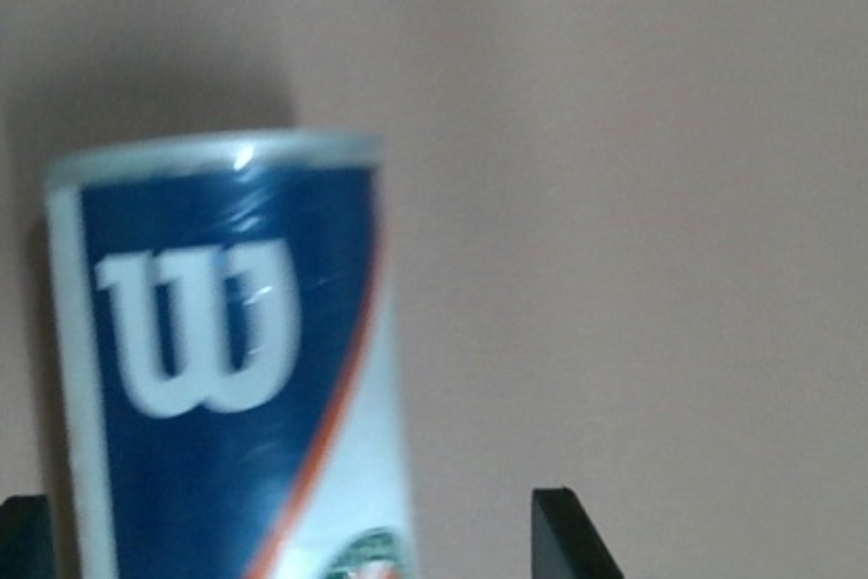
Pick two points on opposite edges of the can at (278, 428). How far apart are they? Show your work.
Physical size ≈ 7.1 cm
Edge pixels: (70, 447), (400, 417)
Size in pixels = √((400 - 70)² + (447 - 417)²) = 331 px
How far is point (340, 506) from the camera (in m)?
0.166
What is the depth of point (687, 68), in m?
0.279
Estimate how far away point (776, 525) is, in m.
0.281
